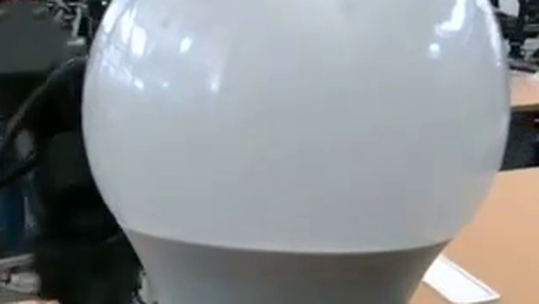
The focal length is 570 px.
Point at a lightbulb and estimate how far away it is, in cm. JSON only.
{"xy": [294, 170], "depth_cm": 6.2}
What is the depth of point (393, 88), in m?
0.061
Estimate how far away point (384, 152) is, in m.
0.062
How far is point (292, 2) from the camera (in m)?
0.060
